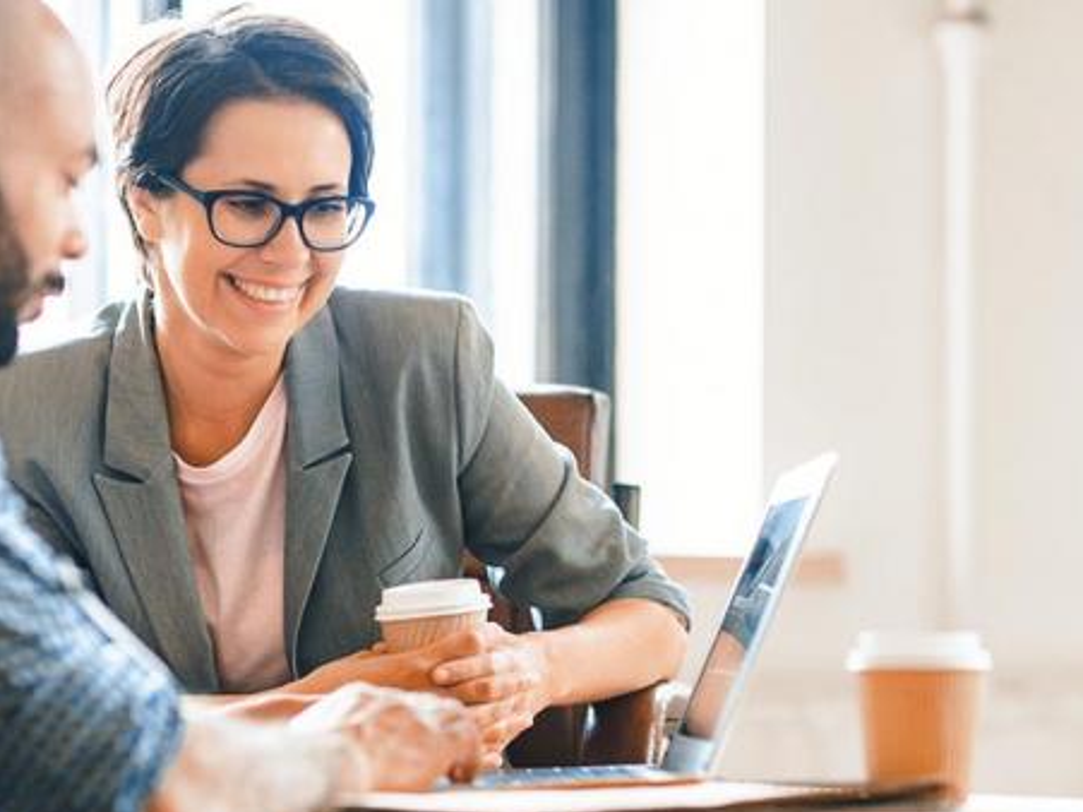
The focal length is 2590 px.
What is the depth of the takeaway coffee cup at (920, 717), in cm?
160.5
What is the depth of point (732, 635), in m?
1.86
